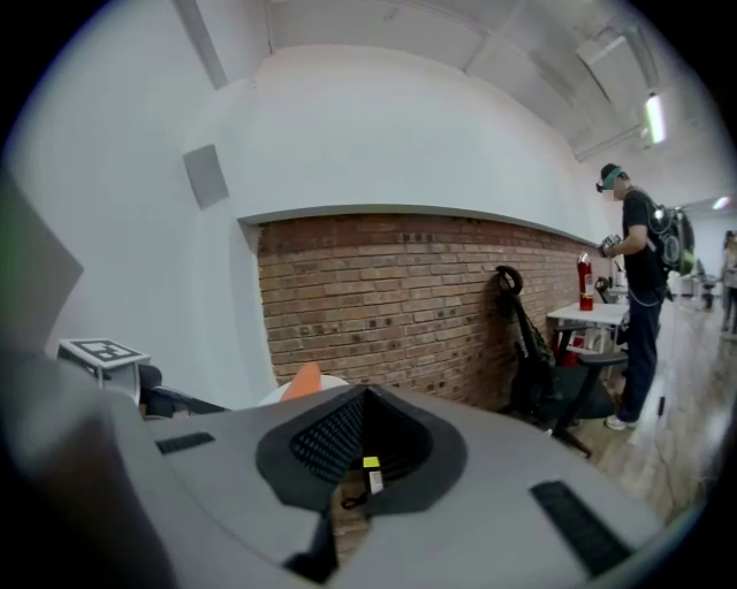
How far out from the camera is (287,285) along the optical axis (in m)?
0.76

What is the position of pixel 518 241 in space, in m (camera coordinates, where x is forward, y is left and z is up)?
(1.012, -1.075, 0.402)

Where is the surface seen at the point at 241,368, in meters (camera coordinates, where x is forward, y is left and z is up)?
(0.535, 0.482, -0.271)

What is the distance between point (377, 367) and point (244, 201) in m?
0.96

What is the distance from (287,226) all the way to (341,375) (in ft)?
2.53

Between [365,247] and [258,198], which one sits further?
[365,247]

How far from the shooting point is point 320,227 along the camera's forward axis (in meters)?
0.78

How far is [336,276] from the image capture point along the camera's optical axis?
31.48 inches

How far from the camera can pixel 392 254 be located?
0.84 m

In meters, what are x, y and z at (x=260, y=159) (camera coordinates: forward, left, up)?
(0.568, 0.477, 0.596)

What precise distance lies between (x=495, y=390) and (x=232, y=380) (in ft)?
4.98

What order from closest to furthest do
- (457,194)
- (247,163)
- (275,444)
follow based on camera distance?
1. (275,444)
2. (247,163)
3. (457,194)

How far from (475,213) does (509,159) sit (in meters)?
0.62

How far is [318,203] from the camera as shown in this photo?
0.63m

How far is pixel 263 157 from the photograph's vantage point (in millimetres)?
568

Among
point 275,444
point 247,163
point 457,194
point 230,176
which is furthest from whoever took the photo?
point 457,194

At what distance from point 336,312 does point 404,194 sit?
2.008ft

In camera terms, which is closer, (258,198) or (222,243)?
(222,243)

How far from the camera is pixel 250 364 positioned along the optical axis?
592 mm

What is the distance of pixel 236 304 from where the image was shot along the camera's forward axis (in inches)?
22.21

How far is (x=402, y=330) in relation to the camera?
85.4 cm

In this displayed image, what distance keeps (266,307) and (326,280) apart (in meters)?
0.31

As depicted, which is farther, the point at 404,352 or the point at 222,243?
the point at 404,352
